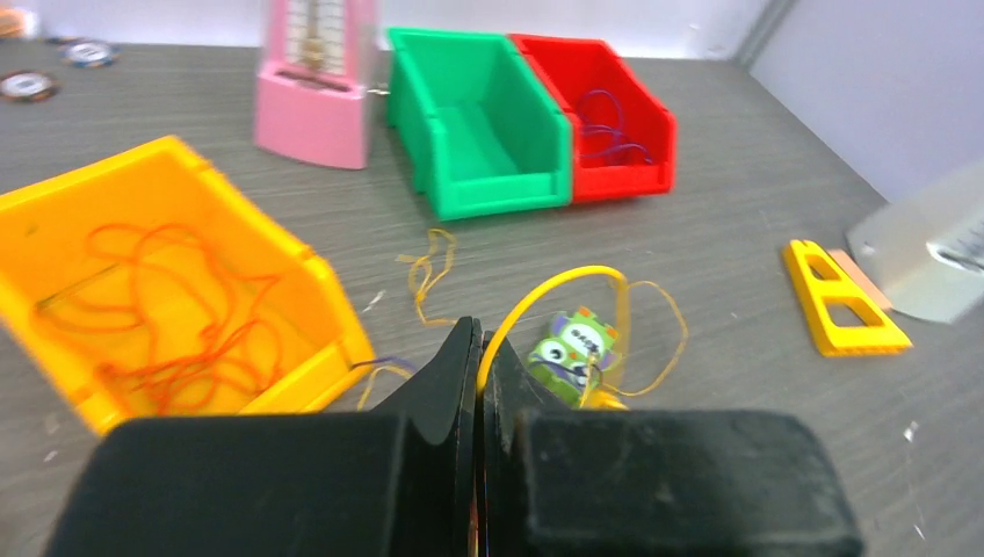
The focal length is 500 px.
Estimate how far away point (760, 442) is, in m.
0.033
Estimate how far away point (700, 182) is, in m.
0.557
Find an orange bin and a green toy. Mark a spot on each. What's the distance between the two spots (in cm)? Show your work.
Orange bin: at (175, 310), depth ≈ 31.1 cm
Green toy: at (579, 341), depth ≈ 35.8 cm
Offset in the image plane ≈ 26.1 cm
Depth offset = 35.8 - 31.1 = 4.7 cm
Distance = sqrt(offset in the image plane^2 + depth offset^2) = sqrt(26.1^2 + 4.7^2) = 26.5 cm
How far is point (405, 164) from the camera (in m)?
0.454
